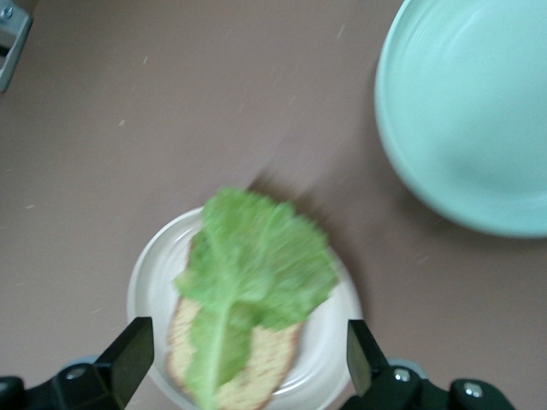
plate pixel = (335, 337)
depth to point (118, 14) (cm) = 29.1
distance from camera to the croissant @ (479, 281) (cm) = Not found.
3D distance between the bread @ (257, 376) and point (108, 55) (cm) = 31.2
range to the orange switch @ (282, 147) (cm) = Can't see any orange switch.
